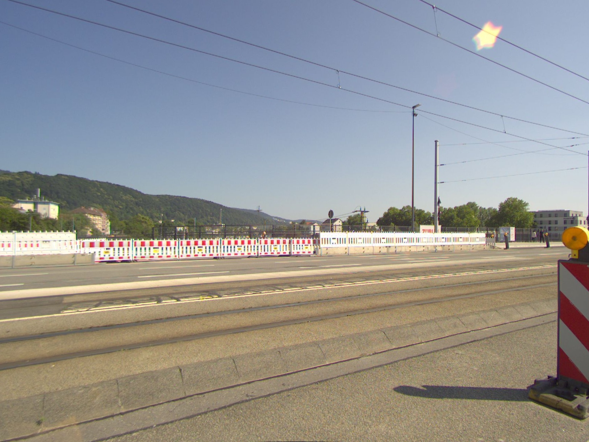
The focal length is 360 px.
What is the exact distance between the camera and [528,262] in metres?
13.4

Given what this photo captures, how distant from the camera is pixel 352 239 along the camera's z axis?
24.1 metres

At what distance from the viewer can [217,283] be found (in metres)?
8.62

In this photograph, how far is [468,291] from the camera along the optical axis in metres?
7.29

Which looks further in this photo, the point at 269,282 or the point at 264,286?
the point at 269,282

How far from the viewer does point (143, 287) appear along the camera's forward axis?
7991mm

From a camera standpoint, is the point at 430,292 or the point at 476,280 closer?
the point at 430,292

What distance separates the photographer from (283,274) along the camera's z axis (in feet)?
33.2

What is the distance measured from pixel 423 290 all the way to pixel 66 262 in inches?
601

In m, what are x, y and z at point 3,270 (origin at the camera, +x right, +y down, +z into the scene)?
(-10.73, 1.74, 13.52)

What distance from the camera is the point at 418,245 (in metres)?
27.3

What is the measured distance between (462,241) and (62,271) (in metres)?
28.2

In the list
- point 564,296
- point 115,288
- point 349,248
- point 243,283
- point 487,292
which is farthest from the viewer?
point 349,248

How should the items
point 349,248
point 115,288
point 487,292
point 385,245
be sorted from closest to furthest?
point 487,292 < point 115,288 < point 349,248 < point 385,245

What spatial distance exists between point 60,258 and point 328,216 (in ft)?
56.6

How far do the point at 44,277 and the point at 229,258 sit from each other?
8541 mm

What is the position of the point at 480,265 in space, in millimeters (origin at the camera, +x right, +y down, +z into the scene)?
(6538, 1490, 12637)

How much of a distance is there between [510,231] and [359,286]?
159ft

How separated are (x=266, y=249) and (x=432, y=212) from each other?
1789 centimetres

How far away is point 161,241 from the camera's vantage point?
18561mm

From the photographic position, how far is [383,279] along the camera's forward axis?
350 inches

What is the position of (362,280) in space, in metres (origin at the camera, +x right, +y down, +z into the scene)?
(1.64, 1.38, 8.73)
